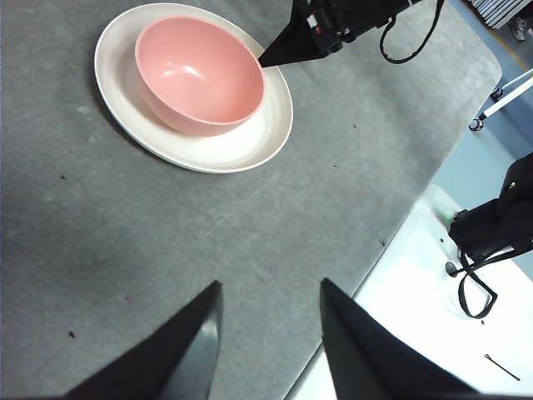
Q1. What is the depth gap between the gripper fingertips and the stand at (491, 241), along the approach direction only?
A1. 317 mm

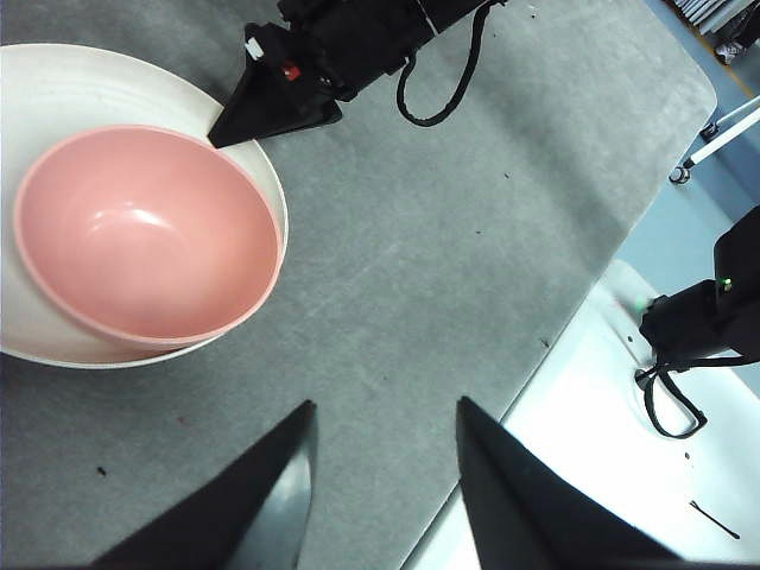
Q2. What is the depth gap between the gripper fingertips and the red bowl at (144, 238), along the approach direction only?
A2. 200 mm

